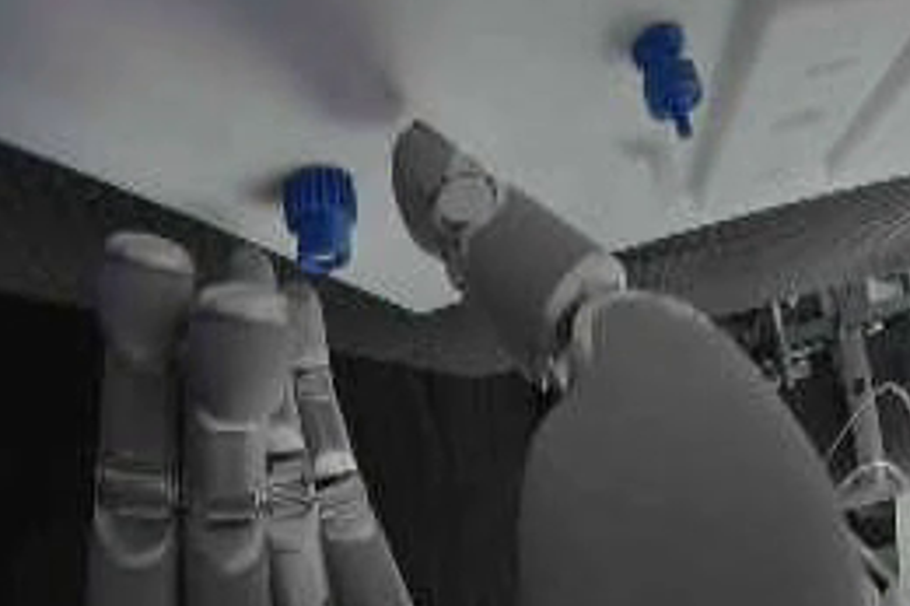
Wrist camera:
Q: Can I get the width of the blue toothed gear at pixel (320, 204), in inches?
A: About 0.7 inches
